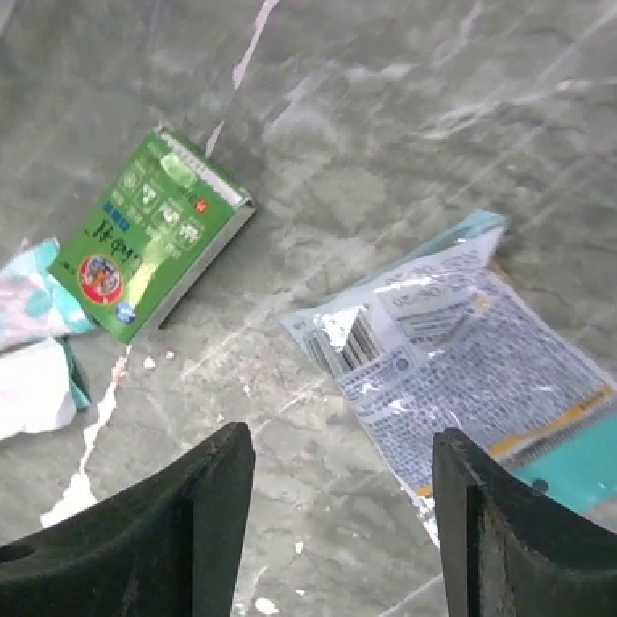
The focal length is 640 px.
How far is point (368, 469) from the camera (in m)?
0.207
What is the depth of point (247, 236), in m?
0.197
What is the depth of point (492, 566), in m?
0.077
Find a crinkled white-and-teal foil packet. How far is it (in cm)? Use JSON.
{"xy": [484, 376], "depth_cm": 19.0}
